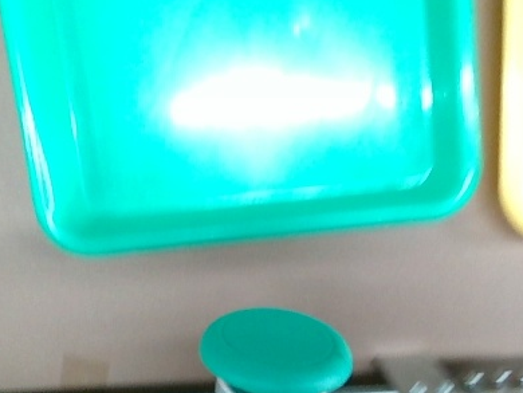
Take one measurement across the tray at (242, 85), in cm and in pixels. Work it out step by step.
Physical size ~ 25.2 cm
Edge pixels: (14, 94), (474, 72)
Size in pixels = sqrt((474 - 14)**2 + (94 - 72)**2) = 461 px
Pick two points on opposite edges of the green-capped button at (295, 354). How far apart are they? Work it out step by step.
Physical size ~ 3.8 cm
Edge pixels: (201, 354), (350, 354)
Size in pixels = 350 - 201 = 149 px
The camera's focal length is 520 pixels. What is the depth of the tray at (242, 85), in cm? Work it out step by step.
Depth = focal length * physical size / size in pixels = 520 * 25.2 / 461 = 28.4 cm
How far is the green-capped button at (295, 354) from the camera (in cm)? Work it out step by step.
Depth = focal length * physical size / size in pixels = 520 * 3.8 / 149 = 13.3 cm
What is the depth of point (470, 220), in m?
0.32
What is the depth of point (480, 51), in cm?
30.1
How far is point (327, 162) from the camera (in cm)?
31.3
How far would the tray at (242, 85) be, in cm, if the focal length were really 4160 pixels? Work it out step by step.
Depth = focal length * physical size / size in pixels = 4160 * 25.2 / 461 = 227.4 cm
